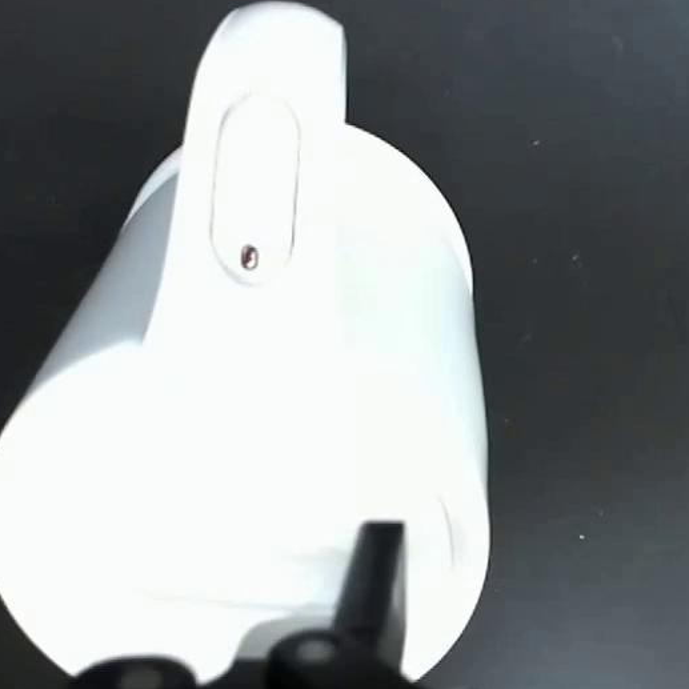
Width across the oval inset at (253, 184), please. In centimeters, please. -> 1.7 centimeters
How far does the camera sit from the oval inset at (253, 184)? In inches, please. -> 8.0 inches
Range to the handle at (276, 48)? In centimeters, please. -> 21.5 centimeters
